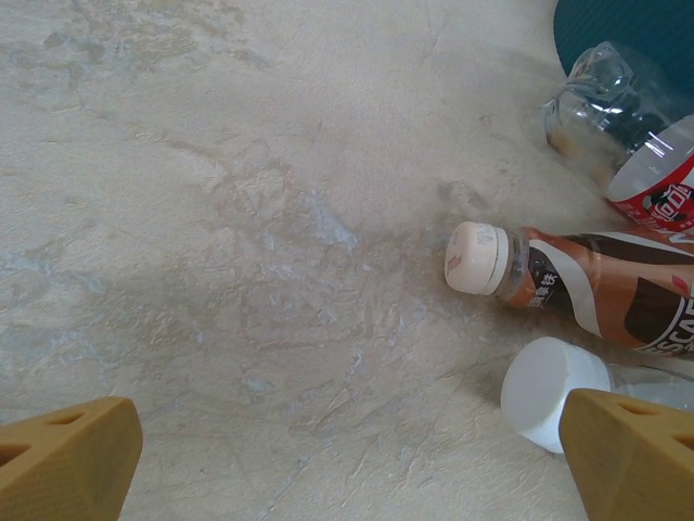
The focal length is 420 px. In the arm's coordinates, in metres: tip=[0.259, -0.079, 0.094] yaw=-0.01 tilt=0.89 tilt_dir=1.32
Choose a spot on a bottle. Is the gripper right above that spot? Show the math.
Bottle: pixel (622, 282)
Where the gripper would land: (286, 421)
Offset right in the picture: about 0.129 m
Offset up in the picture: about 0.054 m
Picture right, in the arm's axes = (cos(yaw), sin(yaw)) = (cos(-0.01), sin(-0.01)) = (1.000, -0.010)
Picture up, in the arm's axes = (-sin(yaw), cos(yaw)) = (0.010, 1.000)
Move = offset right * picture right + offset up * picture up = 0.129 * (1.000, -0.010) + 0.054 * (0.010, 1.000) = (0.130, 0.053) m
Goal = tip + move = (0.259, -0.079) + (0.130, 0.053) = (0.389, -0.026) m
Distance to move = sqrt(0.130^2 + 0.053^2) = 0.140 m
Lined up (within 0.02 m)? 0.140 >= 0.02, so no
